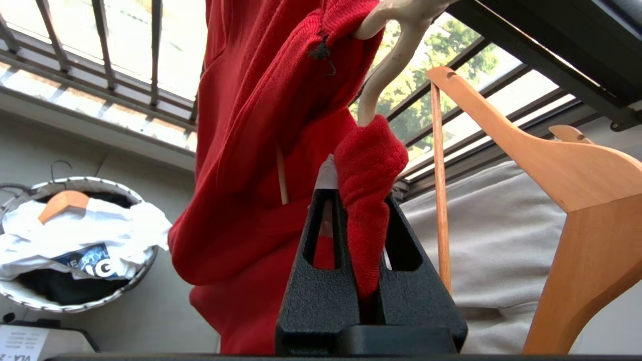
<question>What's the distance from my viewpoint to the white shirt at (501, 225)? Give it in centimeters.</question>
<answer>44.4 cm</answer>
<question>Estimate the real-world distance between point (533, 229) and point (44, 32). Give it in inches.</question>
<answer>47.2 in</answer>
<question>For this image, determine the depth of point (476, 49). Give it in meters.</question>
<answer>0.713 m</answer>
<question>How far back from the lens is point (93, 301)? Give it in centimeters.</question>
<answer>80.1 cm</answer>
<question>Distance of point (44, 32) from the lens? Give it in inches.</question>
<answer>33.6 in</answer>
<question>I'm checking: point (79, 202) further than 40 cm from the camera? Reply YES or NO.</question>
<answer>YES</answer>
